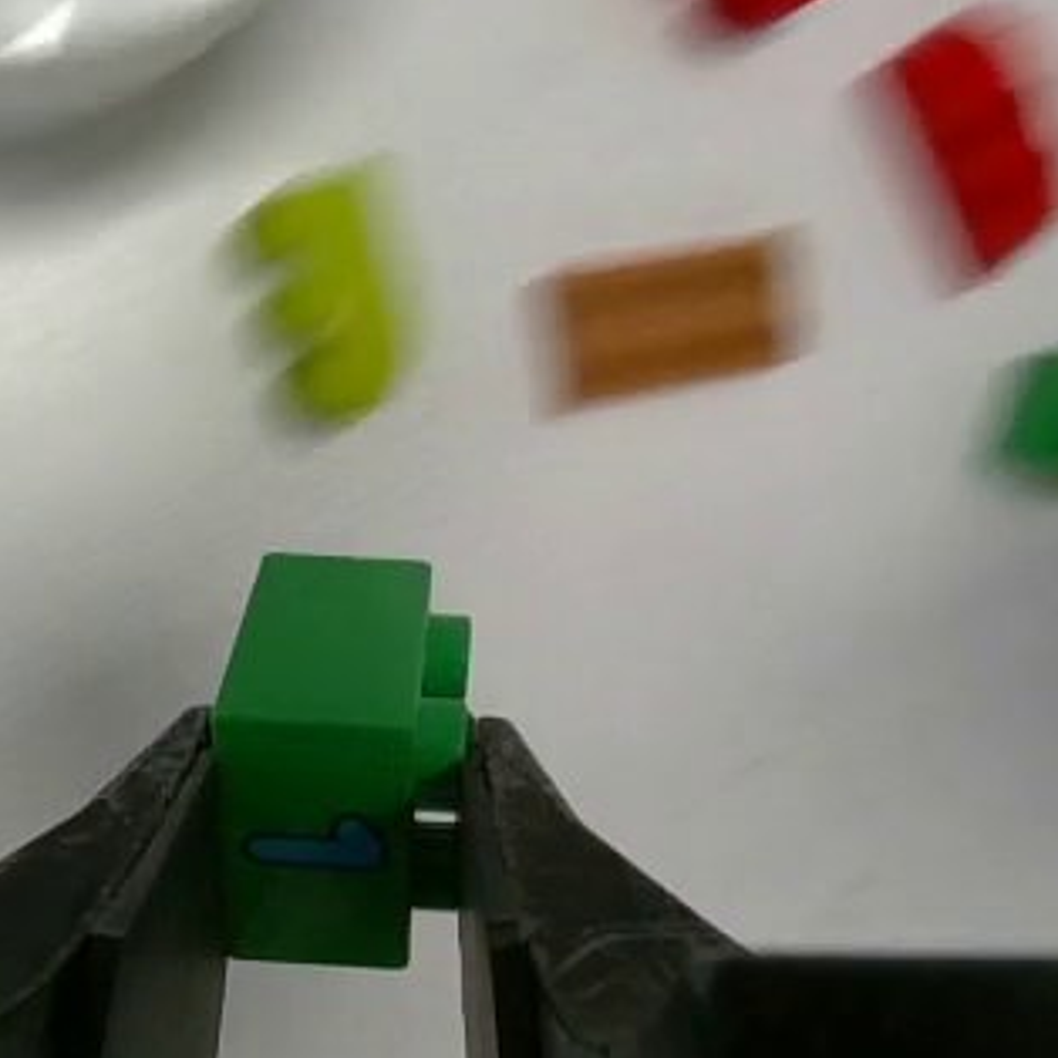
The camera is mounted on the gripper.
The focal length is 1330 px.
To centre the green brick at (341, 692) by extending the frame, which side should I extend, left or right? left
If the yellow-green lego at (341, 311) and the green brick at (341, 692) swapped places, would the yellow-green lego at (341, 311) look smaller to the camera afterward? no
